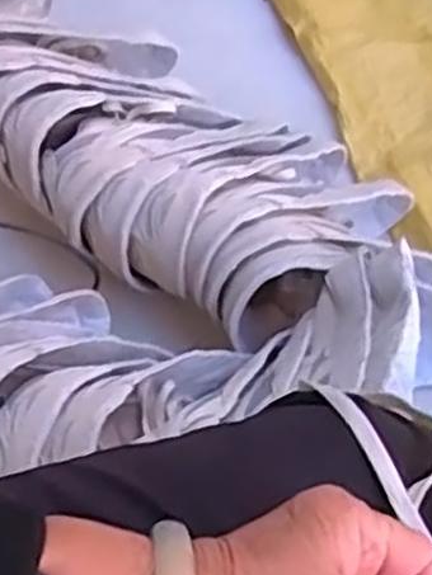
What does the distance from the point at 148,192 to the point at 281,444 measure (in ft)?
1.20

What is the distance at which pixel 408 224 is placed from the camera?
83.3cm

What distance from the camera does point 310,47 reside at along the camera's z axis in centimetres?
92.6

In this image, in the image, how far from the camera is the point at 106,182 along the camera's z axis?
742 mm

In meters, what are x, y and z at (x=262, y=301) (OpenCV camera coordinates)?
(0.041, 0.013, 0.810)

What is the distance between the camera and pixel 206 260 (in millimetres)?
722

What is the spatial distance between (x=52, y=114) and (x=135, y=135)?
0.234 feet

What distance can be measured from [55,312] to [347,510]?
1.641 ft

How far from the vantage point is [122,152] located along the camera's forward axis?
2.468 ft

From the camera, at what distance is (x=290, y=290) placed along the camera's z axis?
2.624 feet

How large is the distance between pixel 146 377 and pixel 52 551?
39.9 centimetres

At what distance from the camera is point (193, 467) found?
41.2 cm

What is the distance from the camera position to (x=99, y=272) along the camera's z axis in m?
0.80

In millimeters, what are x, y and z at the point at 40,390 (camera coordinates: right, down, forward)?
(-135, 79, 688)

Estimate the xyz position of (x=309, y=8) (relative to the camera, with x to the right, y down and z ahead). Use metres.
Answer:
(0.095, -0.283, 0.931)

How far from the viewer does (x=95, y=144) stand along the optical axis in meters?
0.76
